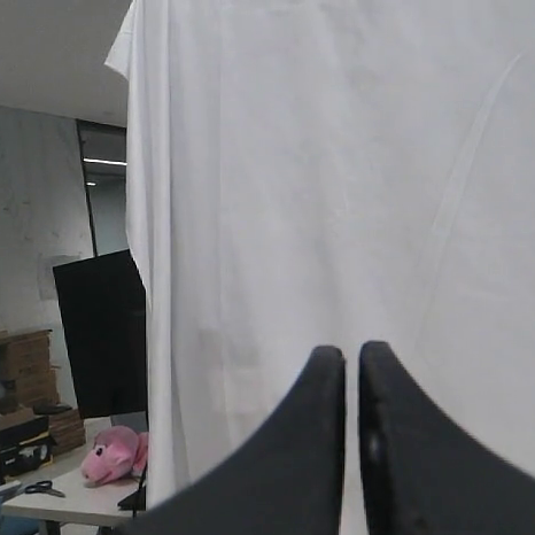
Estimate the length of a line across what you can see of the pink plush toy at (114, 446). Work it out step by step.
Real size ≈ 11.8 cm
Opposite edges: (114, 427), (114, 480)
Apparent size = 480 - 427 = 53 px
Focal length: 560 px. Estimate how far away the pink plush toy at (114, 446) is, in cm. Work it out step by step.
Depth = focal length · real size / apparent size = 560 · 11.8 / 53 = 124.7 cm
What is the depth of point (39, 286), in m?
4.440
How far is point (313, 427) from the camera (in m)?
0.082
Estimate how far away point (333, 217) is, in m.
0.821
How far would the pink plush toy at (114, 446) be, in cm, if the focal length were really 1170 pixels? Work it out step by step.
Depth = focal length · real size / apparent size = 1170 · 11.8 / 53 = 260.5 cm
